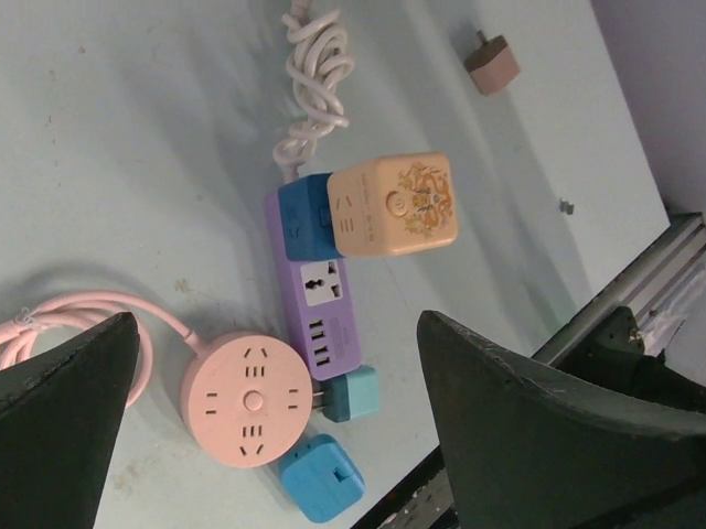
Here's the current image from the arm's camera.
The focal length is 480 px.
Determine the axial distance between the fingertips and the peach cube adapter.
Roughly 11.3 cm
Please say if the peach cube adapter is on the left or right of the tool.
Right
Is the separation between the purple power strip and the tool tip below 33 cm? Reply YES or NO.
YES
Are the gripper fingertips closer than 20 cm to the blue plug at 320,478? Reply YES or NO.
NO
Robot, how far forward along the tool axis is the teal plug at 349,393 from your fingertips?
Roughly 8.7 cm
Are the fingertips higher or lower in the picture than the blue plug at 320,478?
Higher
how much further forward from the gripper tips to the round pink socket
Roughly 6.9 cm
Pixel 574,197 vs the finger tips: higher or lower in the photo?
Higher
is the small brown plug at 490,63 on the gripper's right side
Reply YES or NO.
YES
